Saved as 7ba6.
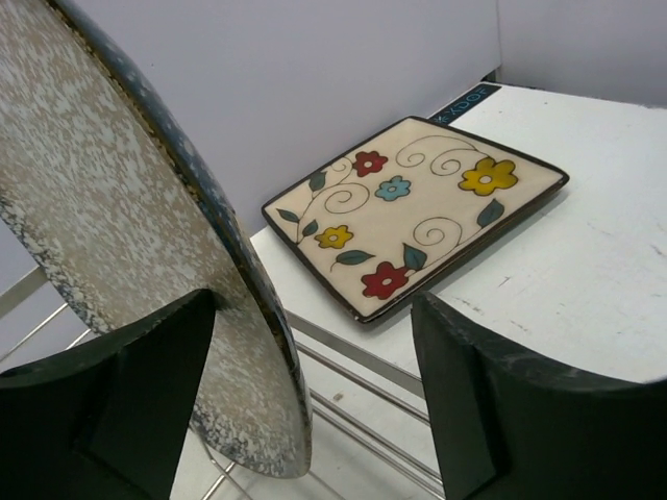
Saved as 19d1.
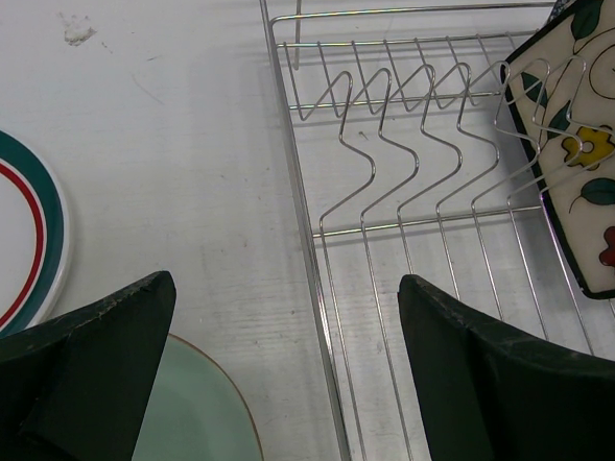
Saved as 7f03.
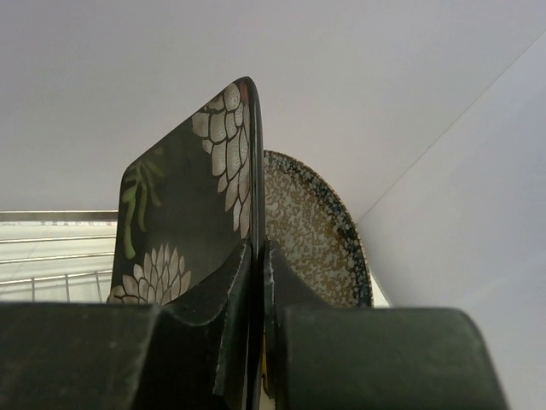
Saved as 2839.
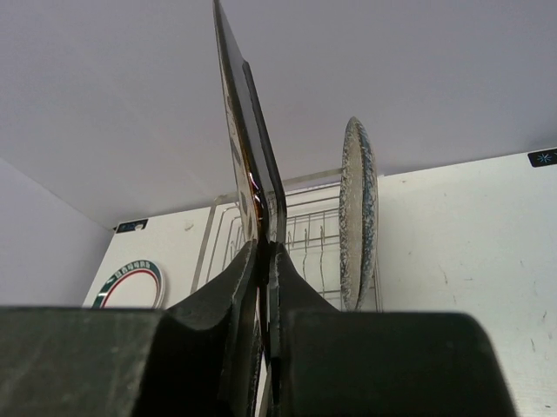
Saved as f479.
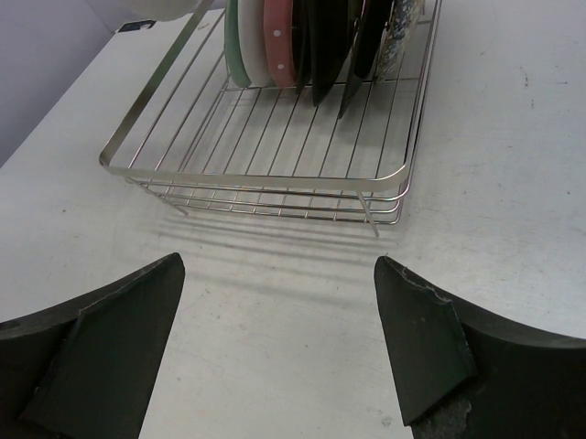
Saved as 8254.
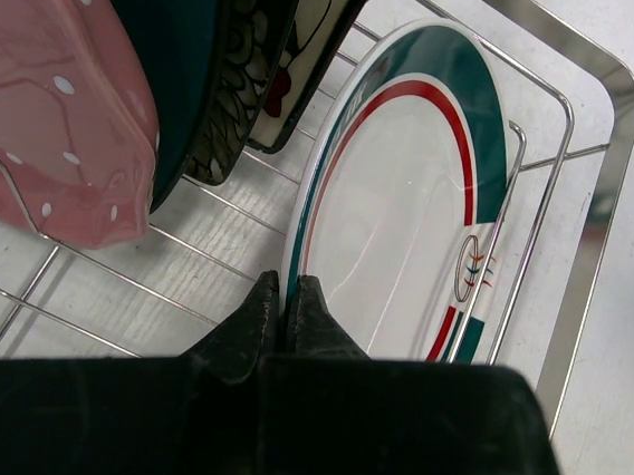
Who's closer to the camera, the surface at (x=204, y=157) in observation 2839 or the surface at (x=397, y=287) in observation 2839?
the surface at (x=397, y=287) in observation 2839
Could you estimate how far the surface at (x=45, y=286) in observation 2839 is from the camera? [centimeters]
roughly 81.5 cm
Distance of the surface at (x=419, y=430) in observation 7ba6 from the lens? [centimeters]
roughly 24.0 cm
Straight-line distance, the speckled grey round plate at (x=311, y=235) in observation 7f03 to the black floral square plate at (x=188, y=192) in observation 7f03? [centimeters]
roughly 11.0 cm
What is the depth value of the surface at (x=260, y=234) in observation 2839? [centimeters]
roughly 12.8 cm
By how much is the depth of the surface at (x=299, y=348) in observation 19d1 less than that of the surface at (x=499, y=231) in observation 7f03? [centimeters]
22.0 cm
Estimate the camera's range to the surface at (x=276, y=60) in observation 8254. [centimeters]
roughly 14.8 cm
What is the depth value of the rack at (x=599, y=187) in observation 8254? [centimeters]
roughly 20.5 cm
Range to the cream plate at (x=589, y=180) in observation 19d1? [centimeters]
roughly 30.3 cm
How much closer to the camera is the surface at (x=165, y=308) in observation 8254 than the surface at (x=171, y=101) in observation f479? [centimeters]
34.6 cm
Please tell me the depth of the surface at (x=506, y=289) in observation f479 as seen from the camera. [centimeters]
roughly 28.4 cm
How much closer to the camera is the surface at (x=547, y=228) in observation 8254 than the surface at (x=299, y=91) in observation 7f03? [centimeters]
9.0 cm
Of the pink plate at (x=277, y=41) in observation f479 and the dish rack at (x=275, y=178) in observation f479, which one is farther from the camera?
the pink plate
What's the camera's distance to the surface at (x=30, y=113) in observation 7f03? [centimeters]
roughly 31.6 cm
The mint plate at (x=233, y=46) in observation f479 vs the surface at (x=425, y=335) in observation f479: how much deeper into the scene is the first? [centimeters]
roughly 29.2 cm
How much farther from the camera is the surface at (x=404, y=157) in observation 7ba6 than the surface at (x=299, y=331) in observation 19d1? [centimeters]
13.2 cm
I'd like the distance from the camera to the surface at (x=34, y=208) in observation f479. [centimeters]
roughly 55.9 cm
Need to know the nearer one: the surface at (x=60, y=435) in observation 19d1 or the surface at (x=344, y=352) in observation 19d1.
the surface at (x=60, y=435) in observation 19d1
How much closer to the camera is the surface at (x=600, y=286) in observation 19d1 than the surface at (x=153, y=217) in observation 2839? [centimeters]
63.2 cm
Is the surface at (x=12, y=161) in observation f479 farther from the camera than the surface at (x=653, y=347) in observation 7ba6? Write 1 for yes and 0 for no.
1
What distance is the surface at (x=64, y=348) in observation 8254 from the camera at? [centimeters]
roughly 22.5 cm
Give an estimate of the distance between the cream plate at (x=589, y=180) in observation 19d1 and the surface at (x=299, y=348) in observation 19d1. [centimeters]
roughly 24.6 cm
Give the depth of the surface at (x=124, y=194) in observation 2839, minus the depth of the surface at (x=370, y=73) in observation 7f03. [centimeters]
43.0 cm
